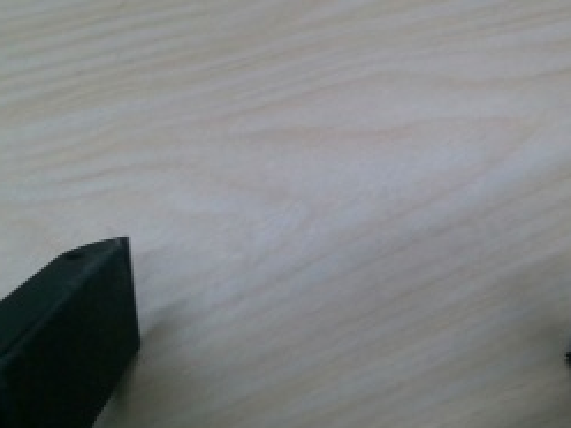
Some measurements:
Camera-to-surface at <475, 10> range? A rough figure will do.
Answer: 6 inches.
Camera-to-surface at <542, 81> range? A rough figure will do.
Answer: 5 inches.
Camera-to-surface at <556, 196> range? A rough figure will do.
Answer: 4 inches.
Camera-to-surface at <157, 83> range? A rough figure will do.
Answer: 5 inches.
